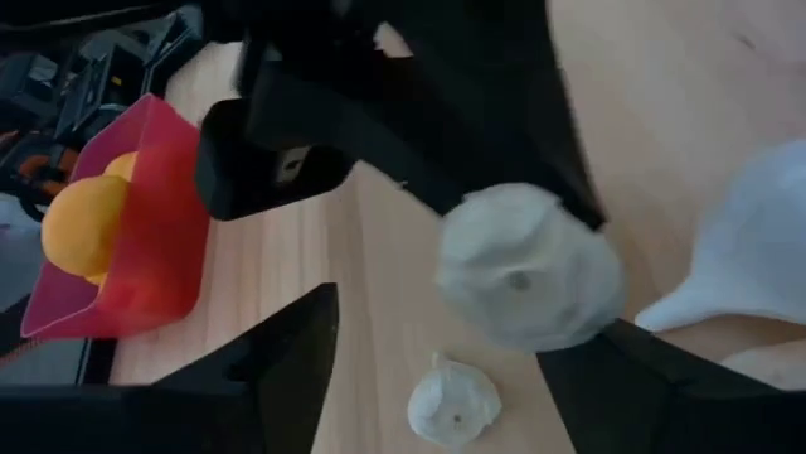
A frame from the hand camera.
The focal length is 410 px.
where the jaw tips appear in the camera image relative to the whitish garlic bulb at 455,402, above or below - above
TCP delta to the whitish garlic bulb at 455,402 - right 1 cm, then down 7 cm, then forward 3 cm
